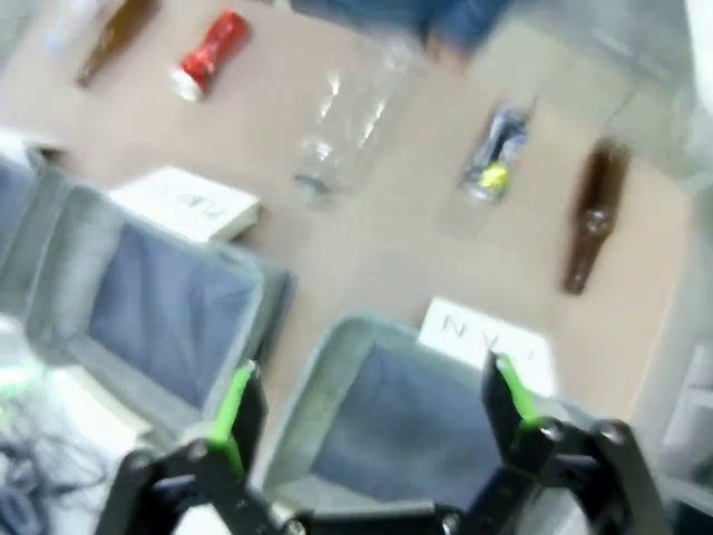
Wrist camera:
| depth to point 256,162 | 46.3 cm. |
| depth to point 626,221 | 42.8 cm. |
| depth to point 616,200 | 38.9 cm. |
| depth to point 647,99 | 121.8 cm. |
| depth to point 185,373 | 43.5 cm. |
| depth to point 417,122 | 45.8 cm. |
